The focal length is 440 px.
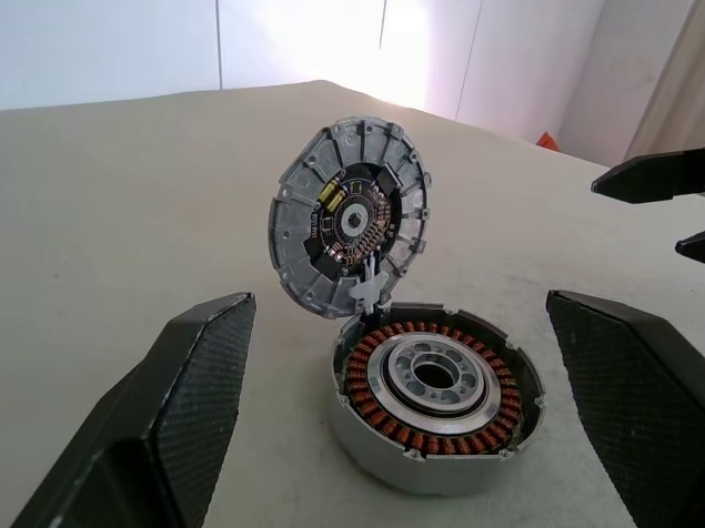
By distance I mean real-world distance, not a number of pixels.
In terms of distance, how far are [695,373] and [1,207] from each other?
15.45 inches

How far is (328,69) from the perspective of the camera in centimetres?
80.2

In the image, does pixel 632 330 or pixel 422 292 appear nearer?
pixel 632 330

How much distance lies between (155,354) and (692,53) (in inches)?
68.28

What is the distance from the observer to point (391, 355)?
7.42 inches

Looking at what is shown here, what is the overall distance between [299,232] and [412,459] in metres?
0.093

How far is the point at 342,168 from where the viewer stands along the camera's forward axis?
175 mm

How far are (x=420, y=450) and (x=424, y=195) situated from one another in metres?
0.118

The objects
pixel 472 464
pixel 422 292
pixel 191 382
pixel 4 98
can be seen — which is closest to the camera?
pixel 191 382

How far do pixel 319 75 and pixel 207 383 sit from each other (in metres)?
0.809

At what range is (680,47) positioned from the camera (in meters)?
1.270

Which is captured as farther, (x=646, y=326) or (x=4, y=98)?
(x=4, y=98)

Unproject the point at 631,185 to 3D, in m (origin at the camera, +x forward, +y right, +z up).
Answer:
(0.243, 0.157, 0.044)

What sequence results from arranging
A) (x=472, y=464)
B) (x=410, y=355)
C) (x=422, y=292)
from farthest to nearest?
(x=422, y=292) → (x=410, y=355) → (x=472, y=464)

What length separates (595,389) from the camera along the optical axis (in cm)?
8.3

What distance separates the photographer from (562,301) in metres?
0.097

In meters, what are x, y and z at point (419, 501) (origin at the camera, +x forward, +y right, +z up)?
(0.163, 0.025, -0.091)

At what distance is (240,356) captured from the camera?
9.4 cm

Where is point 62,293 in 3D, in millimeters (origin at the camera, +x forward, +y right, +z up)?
(238, -160, -16)

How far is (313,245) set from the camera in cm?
18.2

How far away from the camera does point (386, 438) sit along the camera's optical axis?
0.153 m

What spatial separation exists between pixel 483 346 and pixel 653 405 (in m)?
0.140

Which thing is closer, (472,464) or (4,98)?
(472,464)
